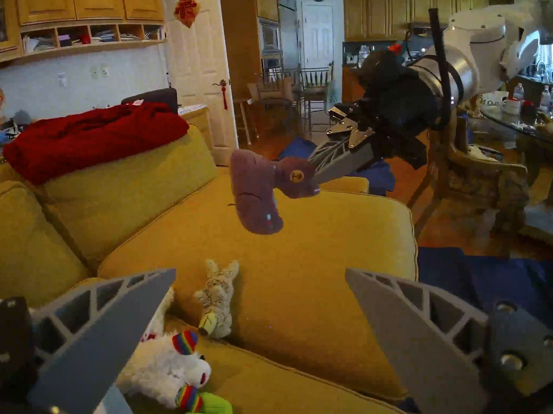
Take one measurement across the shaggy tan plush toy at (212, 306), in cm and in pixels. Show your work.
Physical span ≈ 12.4 cm
Endpoints: (209, 335), (218, 267)
Span in the image = sqrt((218 - 209)^2 + (335 - 267)^2) = 69 px
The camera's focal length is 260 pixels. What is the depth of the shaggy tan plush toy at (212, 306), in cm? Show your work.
Distance = focal length * physical span / span in the image = 260 * 12.4 / 69 = 46.7 cm
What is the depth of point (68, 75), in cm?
175.9
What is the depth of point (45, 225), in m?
0.564
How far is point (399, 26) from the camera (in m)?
3.897
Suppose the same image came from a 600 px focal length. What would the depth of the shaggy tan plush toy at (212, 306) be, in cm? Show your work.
Distance = focal length * physical span / span in the image = 600 * 12.4 / 69 = 107.8 cm
